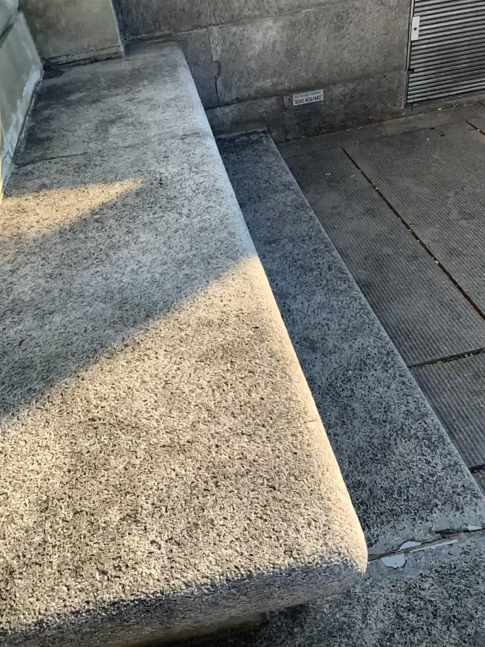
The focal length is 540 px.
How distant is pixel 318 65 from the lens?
302cm

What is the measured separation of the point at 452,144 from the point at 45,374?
2712mm

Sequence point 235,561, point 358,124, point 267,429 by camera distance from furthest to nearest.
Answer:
point 358,124
point 267,429
point 235,561

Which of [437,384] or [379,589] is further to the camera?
[437,384]

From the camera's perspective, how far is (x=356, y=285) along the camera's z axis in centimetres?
212

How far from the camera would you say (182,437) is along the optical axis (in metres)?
0.85

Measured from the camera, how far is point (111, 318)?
1093 millimetres

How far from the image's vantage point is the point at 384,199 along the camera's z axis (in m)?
2.60

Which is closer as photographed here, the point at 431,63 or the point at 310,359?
the point at 310,359

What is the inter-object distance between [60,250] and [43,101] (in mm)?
1211

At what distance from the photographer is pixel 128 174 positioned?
160 cm

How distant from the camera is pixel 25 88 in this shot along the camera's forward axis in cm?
202

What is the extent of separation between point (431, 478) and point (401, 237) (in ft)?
4.13

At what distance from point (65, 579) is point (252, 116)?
2.86m

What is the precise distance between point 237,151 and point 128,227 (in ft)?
5.82

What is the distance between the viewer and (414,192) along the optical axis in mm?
2619

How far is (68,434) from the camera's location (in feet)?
2.89

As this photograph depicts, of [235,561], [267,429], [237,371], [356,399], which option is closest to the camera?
[235,561]

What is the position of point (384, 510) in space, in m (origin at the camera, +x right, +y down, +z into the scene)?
(0.35, 0.47, 1.31)

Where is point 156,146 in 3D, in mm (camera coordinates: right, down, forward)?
(-274, -550, 1735)

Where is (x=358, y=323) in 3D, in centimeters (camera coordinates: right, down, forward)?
(40, 2, 184)

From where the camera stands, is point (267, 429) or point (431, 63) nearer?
point (267, 429)

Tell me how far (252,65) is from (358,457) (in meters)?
2.34
